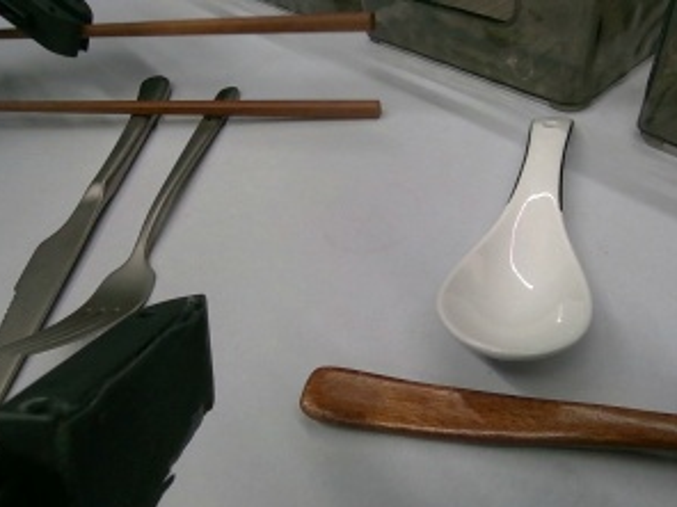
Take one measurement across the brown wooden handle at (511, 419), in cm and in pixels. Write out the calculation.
True size ≈ 1.1 cm
Opposite edges: (509, 441), (515, 398)
Apparent size = √((515 − 509)² + (441 − 398)²) = 43 px
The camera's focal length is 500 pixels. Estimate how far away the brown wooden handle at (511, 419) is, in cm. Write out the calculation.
Depth = focal length × true size / apparent size = 500 × 1.1 / 43 = 12.8 cm
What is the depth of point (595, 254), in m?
0.165
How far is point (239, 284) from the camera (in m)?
0.181
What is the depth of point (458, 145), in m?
0.215
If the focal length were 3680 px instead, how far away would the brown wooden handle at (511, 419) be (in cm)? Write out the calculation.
Depth = focal length × true size / apparent size = 3680 × 1.1 / 43 = 94.1 cm
